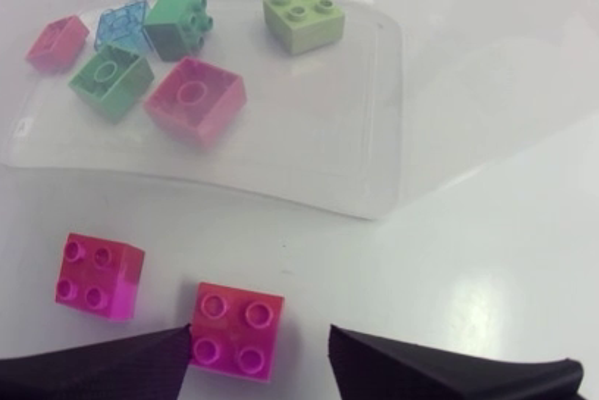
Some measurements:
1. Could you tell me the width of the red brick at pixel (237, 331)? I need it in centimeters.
3.1 centimeters
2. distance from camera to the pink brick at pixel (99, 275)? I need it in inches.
4.8 inches
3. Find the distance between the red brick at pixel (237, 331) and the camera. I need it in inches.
4.5 inches
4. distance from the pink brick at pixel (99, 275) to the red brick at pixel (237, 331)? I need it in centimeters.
6.0 centimeters
